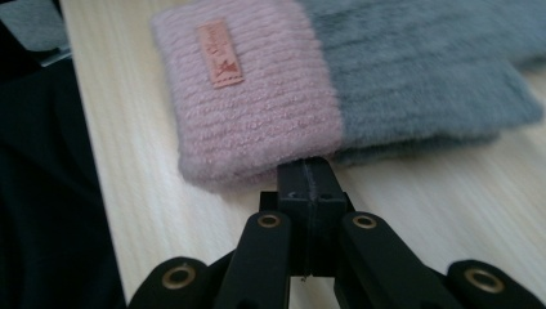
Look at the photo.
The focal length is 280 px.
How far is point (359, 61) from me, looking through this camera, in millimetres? 118 mm.
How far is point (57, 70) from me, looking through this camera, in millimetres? 254 mm.
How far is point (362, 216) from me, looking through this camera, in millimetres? 71 mm.
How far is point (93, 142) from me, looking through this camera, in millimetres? 141 mm.
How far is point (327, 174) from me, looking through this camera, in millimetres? 85 mm.
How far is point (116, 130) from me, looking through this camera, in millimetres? 142 mm.
